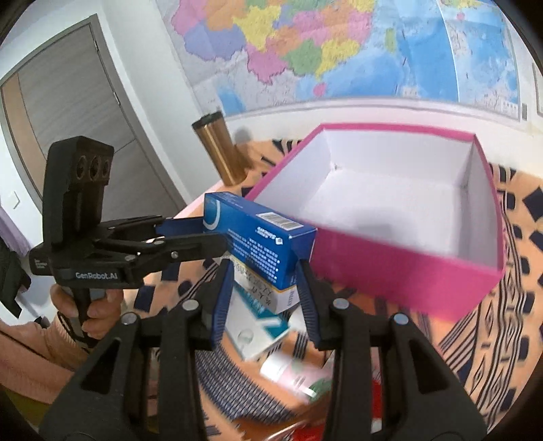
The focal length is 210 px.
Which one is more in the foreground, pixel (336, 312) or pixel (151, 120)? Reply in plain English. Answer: Pixel (336, 312) is closest.
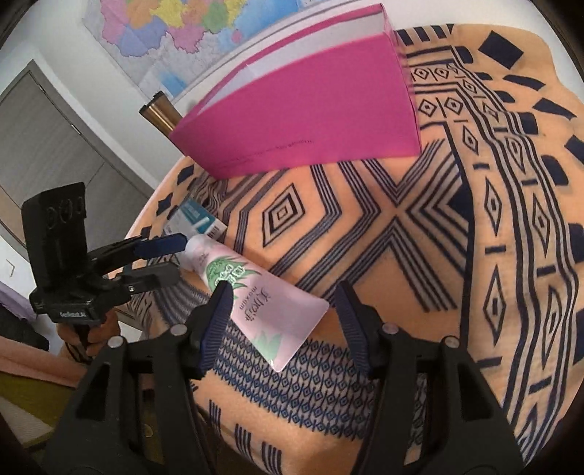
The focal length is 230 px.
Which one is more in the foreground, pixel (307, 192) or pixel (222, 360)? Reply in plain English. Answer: Pixel (222, 360) is closest.
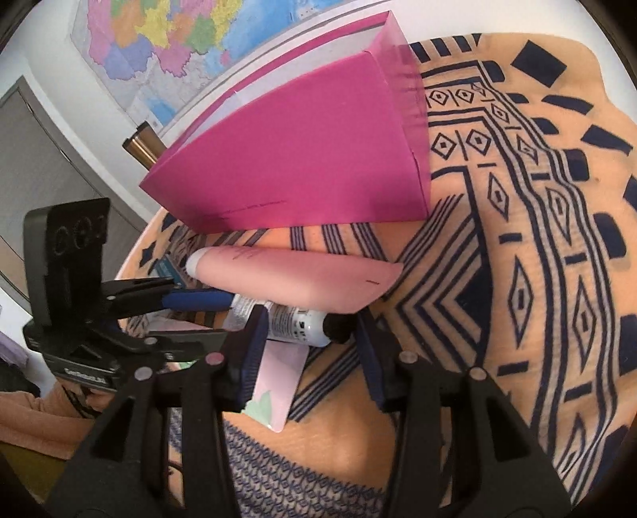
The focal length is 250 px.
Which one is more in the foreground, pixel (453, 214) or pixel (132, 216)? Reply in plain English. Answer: Pixel (453, 214) is closest.
